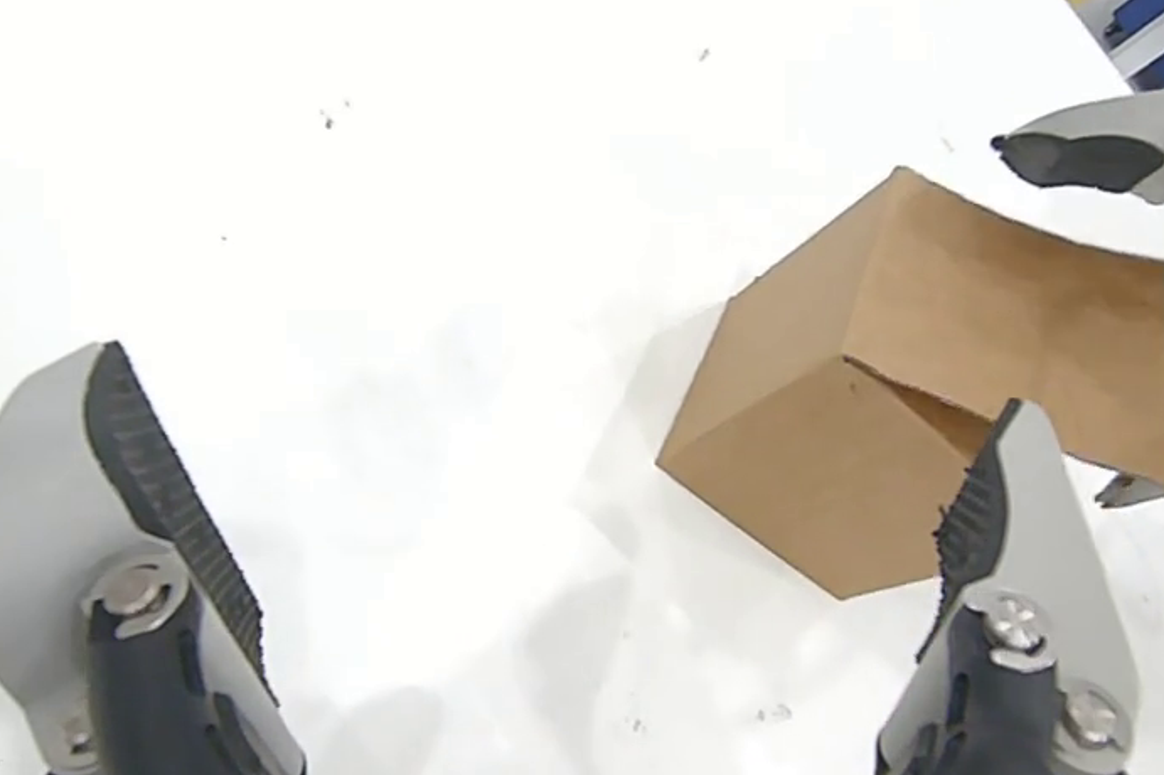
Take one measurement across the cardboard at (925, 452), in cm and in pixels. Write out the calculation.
Actual span ≈ 11.4 cm
Endpoints: (876, 591), (1008, 220)
Apparent span = √((1008 - 876)² + (591 - 220)²) = 394 px
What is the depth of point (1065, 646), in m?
0.084
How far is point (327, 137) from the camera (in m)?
0.237
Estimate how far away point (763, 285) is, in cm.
26.0
